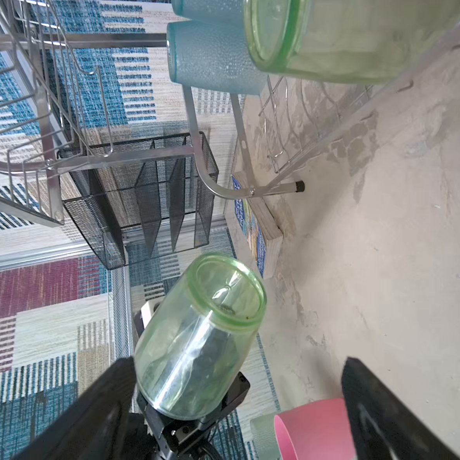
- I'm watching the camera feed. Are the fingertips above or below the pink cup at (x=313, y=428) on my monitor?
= above
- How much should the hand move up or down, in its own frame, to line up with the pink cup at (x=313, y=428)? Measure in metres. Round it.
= down by 0.29
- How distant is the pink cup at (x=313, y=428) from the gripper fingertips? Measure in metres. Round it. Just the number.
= 0.33
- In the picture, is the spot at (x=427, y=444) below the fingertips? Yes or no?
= yes
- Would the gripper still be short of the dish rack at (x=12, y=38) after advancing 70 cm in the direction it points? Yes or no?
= no
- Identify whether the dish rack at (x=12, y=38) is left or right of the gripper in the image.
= left
